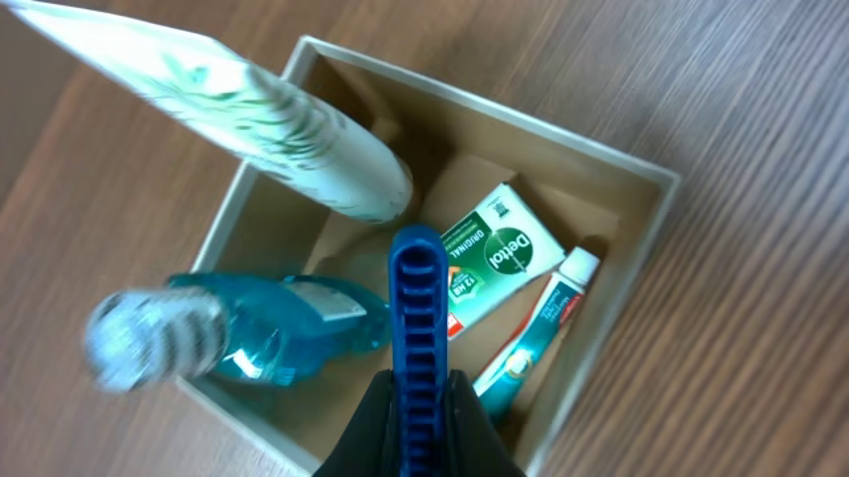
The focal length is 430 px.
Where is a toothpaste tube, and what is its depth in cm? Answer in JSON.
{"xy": [499, 382], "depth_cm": 25.6}
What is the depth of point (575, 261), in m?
0.24
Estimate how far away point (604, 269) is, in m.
0.23
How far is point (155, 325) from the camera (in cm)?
13.4
